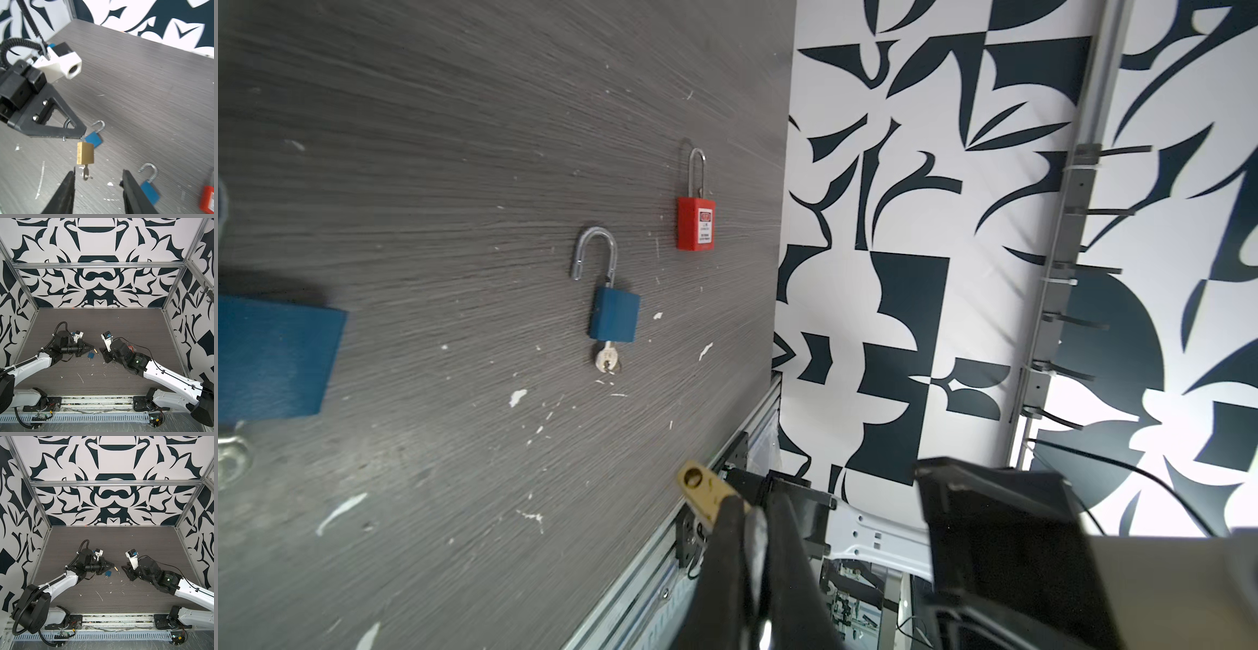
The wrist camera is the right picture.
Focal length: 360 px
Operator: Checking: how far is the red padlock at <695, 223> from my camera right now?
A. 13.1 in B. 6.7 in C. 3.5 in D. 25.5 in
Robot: A
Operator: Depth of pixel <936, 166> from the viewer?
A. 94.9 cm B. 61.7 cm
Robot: B
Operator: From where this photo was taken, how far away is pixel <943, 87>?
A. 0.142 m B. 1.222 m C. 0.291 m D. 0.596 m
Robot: D
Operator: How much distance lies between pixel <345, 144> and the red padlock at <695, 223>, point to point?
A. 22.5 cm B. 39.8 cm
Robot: A
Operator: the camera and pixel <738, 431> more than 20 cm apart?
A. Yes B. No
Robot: A
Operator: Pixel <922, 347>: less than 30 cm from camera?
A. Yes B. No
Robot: B
